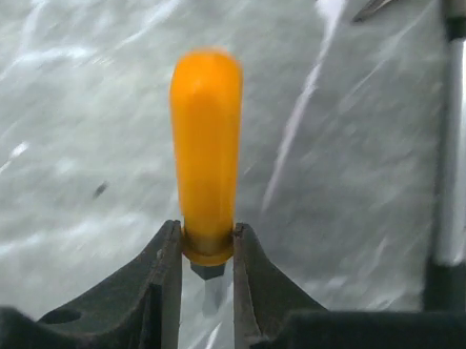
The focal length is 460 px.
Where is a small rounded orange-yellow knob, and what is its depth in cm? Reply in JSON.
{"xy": [207, 77], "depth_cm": 8.6}
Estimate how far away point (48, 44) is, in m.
0.175
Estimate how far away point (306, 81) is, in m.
0.180
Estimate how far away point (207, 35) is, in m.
0.176
